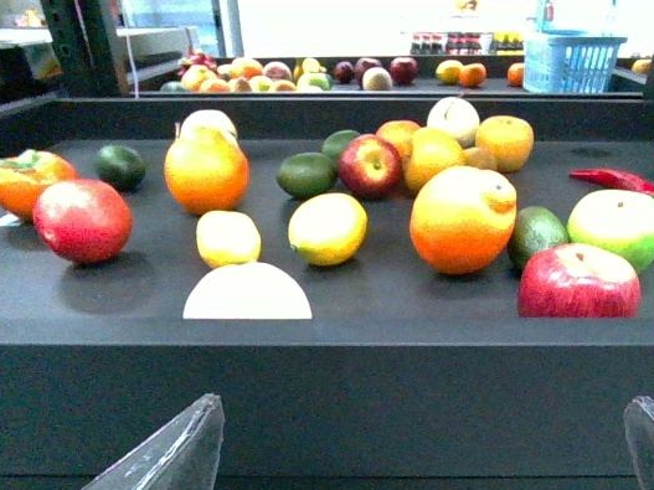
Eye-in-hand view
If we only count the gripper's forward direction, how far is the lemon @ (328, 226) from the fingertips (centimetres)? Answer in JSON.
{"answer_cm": 35.9}
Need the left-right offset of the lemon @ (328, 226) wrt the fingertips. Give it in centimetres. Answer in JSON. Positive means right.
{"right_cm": -5.8}
